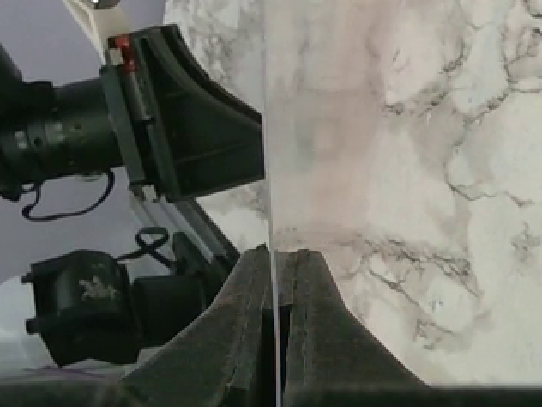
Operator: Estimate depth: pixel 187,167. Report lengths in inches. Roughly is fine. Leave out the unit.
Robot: 16
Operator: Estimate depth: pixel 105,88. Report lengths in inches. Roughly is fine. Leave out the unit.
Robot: 15
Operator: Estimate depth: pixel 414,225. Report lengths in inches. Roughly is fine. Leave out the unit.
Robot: 14
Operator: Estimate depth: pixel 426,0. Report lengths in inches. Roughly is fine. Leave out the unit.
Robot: 13
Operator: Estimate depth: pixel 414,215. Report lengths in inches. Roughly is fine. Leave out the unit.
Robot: 14
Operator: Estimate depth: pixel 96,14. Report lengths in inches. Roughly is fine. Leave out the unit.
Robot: 15
